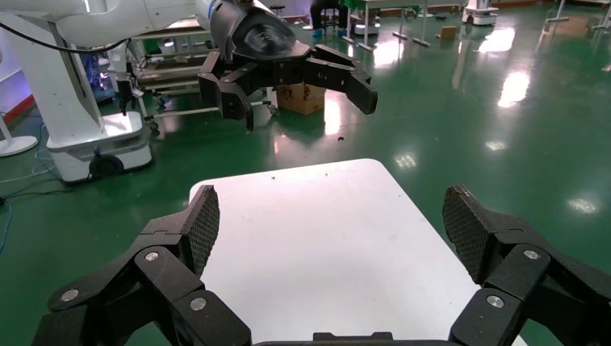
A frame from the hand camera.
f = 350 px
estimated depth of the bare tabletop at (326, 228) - 83.1 centimeters
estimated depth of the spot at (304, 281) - 70.8 centimeters
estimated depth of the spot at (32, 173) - 242.8 centimeters
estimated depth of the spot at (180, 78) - 308.9 centimeters
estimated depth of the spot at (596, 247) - 159.7 centimeters
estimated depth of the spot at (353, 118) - 287.6 centimeters
